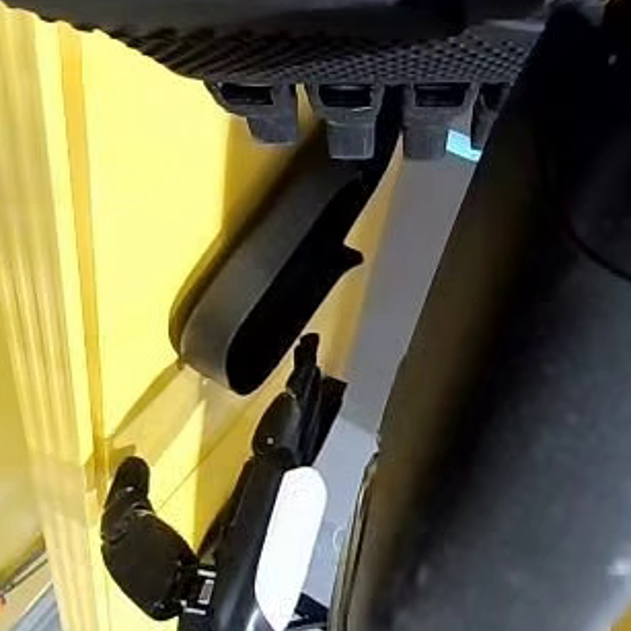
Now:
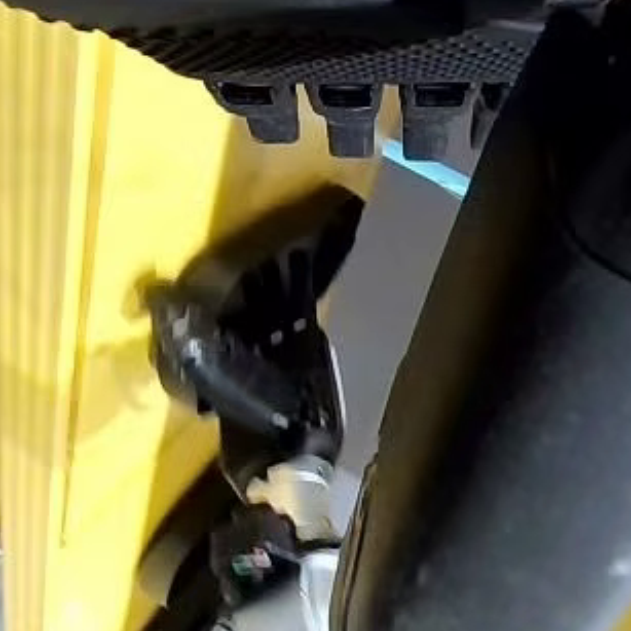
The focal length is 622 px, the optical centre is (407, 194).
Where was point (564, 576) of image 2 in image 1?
on the gripper
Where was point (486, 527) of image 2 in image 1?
on the gripper
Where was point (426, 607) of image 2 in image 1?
on the gripper
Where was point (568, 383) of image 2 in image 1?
on the gripper
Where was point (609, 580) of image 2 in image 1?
on the gripper
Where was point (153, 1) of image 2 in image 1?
on the gripper
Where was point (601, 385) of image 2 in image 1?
on the gripper
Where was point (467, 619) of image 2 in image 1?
on the gripper
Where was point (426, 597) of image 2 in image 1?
on the gripper
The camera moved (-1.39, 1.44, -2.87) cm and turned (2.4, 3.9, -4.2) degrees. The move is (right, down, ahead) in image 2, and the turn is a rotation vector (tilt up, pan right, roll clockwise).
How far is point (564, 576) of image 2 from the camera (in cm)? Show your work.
Match in image 1: it moves with the camera, so can't triangulate
Depth by eye ≈ 7.3 cm
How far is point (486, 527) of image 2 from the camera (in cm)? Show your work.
Match in image 1: it moves with the camera, so can't triangulate
Depth by eye ≈ 7.2 cm
